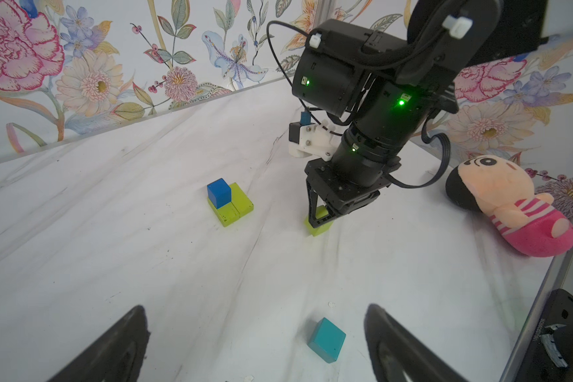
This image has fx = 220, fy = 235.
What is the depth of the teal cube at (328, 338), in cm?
24.6
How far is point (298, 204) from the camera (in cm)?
41.1
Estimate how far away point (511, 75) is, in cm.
43.5
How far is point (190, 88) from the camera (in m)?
0.61
